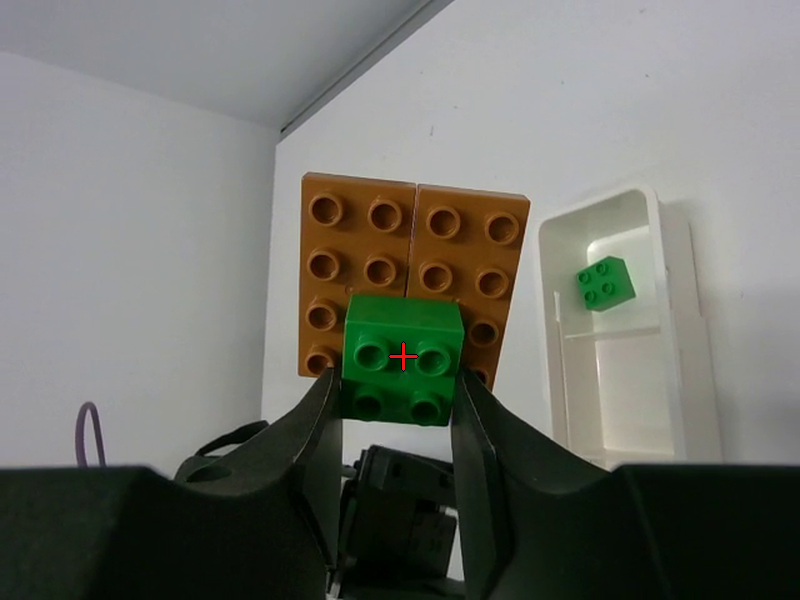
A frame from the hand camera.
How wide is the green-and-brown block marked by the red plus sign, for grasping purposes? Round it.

3 cm

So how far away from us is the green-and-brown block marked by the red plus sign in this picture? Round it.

13 cm

